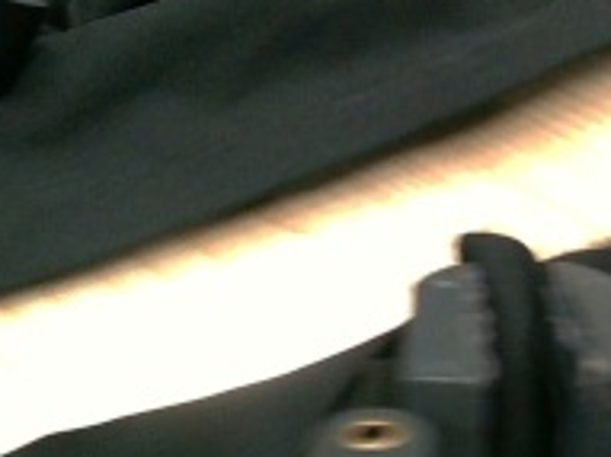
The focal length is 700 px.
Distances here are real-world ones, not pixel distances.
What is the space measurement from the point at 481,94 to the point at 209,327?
6.9 cm

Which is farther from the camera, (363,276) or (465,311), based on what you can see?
(363,276)

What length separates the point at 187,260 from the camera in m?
0.130

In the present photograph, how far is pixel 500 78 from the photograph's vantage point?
13.9 centimetres

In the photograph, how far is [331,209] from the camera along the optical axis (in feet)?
0.437

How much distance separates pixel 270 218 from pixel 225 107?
0.092ft

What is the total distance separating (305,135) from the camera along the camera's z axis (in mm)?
139

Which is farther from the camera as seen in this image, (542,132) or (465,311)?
(542,132)

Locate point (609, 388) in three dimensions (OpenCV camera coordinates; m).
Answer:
(0.031, 0.016, 0.066)

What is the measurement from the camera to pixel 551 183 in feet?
0.415

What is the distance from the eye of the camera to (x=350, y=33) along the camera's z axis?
0.502ft

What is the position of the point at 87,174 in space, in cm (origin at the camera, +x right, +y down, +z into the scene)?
(-3.9, -1.0, 14.1)

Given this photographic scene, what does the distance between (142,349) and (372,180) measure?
0.052 m

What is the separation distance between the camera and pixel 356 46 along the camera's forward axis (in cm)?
15.3

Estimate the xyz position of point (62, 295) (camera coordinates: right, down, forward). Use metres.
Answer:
(-0.041, 0.012, 0.131)

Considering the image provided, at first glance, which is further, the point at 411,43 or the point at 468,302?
the point at 411,43

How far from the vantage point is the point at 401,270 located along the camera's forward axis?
11.9 centimetres

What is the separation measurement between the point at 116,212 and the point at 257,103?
0.036 meters

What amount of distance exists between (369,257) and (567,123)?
0.052 m

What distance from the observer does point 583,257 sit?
0.354 ft

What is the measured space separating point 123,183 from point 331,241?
0.131 ft
